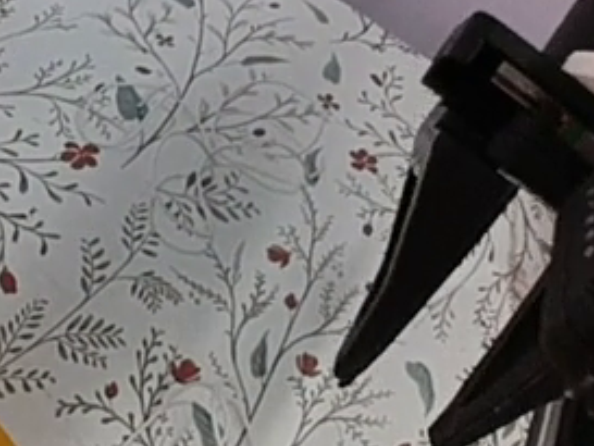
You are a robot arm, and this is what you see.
Estimate depth: pixel <553, 64>.
roughly 16.2 centimetres

Which object has the greater depth, pixel <175, 410> or pixel <425, 216>?
pixel <175, 410>

From this vantage point, how far off is pixel <31, 323>?
roughly 27.4 centimetres

Report the depth value at pixel <9, 333>.
roughly 26.7 centimetres

Depth reading at pixel <331, 118>?
roughly 43.1 centimetres

Depth to pixel <29, 109>, please.
roughly 33.8 centimetres

